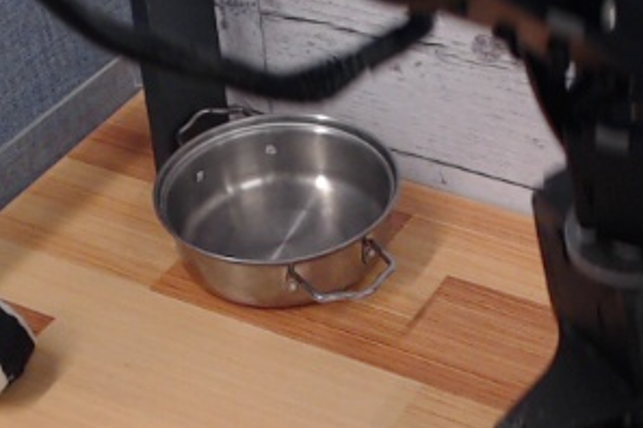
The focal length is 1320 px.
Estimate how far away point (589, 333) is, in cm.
35.6
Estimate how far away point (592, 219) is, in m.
0.32
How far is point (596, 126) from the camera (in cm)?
29.5
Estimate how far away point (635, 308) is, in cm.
32.1
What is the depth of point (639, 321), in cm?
32.4
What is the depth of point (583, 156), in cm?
30.3
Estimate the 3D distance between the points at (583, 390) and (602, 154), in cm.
7.4
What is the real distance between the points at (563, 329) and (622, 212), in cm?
6.4
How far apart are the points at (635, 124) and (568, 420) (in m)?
0.08
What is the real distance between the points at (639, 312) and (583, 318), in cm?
3.4
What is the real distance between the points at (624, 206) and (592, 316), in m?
0.05
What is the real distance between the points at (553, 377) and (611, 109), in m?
0.08
